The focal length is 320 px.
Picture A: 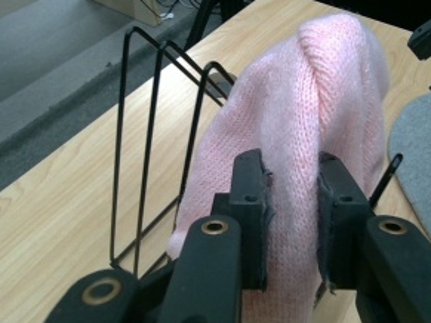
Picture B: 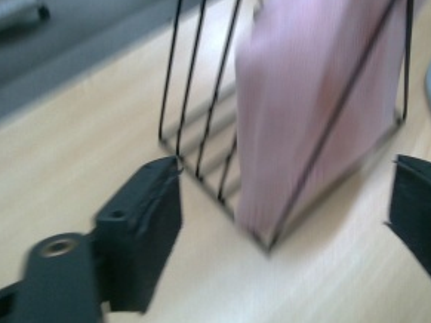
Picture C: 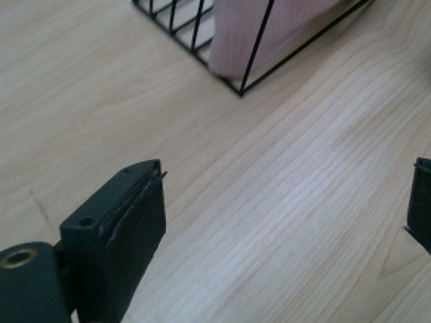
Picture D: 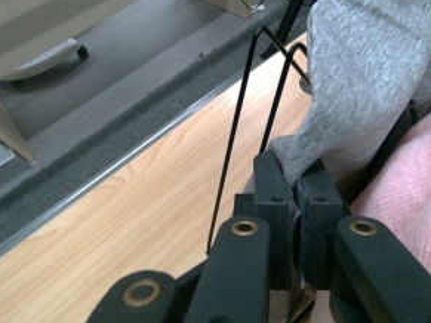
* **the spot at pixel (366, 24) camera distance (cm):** 9
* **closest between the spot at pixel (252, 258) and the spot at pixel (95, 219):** spot at pixel (252, 258)
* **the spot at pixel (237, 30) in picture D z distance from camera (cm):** 151
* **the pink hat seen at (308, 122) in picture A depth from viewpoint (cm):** 9
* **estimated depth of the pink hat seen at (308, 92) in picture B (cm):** 15
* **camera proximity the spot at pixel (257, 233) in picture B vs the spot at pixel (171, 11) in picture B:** spot at pixel (257, 233) in picture B
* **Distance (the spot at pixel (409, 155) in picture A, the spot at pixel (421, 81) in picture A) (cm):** 13
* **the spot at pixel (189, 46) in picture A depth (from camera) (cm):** 136
